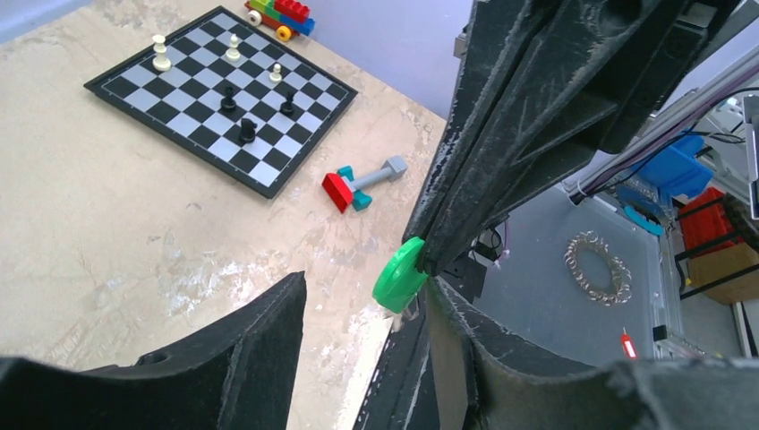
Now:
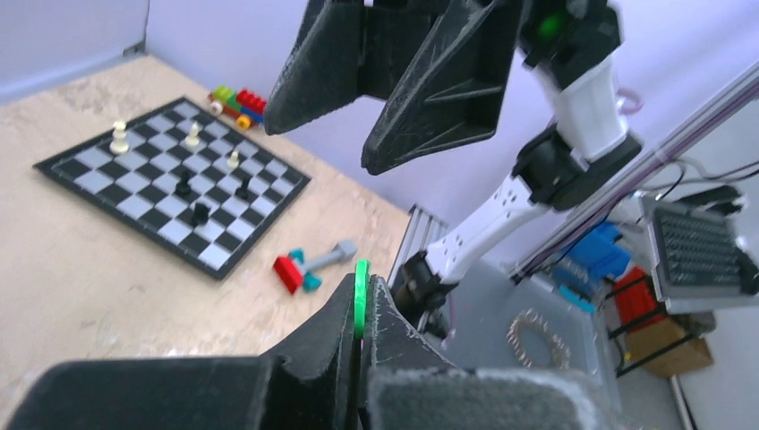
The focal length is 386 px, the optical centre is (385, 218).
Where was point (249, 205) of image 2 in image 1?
[295, 121]
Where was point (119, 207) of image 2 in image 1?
[169, 125]
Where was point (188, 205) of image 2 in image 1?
[235, 122]
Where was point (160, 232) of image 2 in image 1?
[210, 149]
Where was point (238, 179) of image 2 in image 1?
[282, 94]
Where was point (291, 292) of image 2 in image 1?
[341, 210]
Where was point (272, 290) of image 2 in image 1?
[323, 208]
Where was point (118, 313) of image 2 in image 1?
[179, 228]
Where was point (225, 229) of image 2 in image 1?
[273, 146]
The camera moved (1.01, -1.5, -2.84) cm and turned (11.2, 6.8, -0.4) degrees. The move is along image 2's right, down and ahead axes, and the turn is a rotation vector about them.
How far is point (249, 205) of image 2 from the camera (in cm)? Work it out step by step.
Same point in image 1: (295, 121)
Lens distortion: small
Without the rotation = (295, 121) rotated by (-11.2, -6.8, 0.4) degrees = (249, 196)
Disparity in y = 196 - 205 = -9 px, too small to triangulate
Depth by eye ≈ 69.4 cm
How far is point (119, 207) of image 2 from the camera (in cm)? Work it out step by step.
Same point in image 1: (169, 125)
Lens distortion: small
Without the rotation = (169, 125) rotated by (-11.2, -6.8, 0.4) degrees = (112, 196)
Disparity in y = 196 - 207 = -11 px
Pixels from centre = 196 - 218 = -22 px
Depth = (focal length * move down - pixels from centre * move ahead) / disparity = (386 * (-1.5) - (-22) * (-2.84)) / (-11) = (-579 - 62.48) / (-11) = -641.48 / (-11) = 58.3 cm
